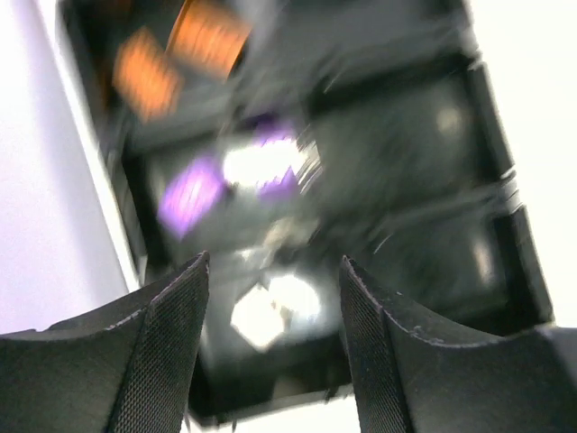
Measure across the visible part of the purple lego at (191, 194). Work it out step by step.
Actual size ~ 6.6 cm
Opposite edges: (163, 223), (217, 169)
Size in the image = sqrt((217 - 163)**2 + (223 - 169)**2) = 76 px
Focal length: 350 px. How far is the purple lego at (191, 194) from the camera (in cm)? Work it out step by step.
Distance from the camera = focal length * actual size / size in the image = 350 * 6.6 / 76 = 30.4 cm
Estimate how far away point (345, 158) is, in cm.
32.7
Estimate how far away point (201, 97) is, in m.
0.334
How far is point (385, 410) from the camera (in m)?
0.076
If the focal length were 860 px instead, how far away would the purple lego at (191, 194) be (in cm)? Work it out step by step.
Distance from the camera = focal length * actual size / size in the image = 860 * 6.6 / 76 = 74.7 cm
